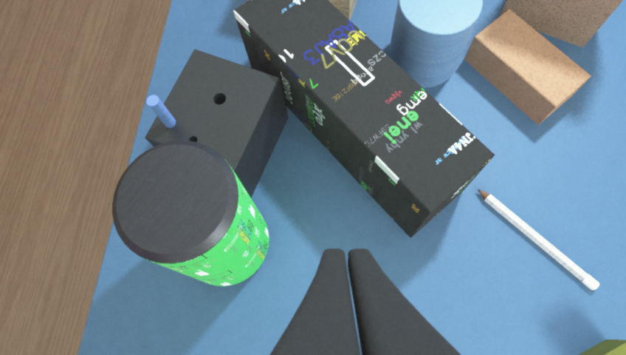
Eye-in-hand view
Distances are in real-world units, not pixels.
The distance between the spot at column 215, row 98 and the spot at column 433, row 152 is 0.153 m.
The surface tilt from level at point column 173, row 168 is 0 degrees.
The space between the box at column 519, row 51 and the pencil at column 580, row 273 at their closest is 0.073 m.
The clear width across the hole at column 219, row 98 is 0.009 m.
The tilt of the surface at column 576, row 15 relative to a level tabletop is 90 degrees.
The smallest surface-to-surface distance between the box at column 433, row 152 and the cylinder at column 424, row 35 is 0.032 m.
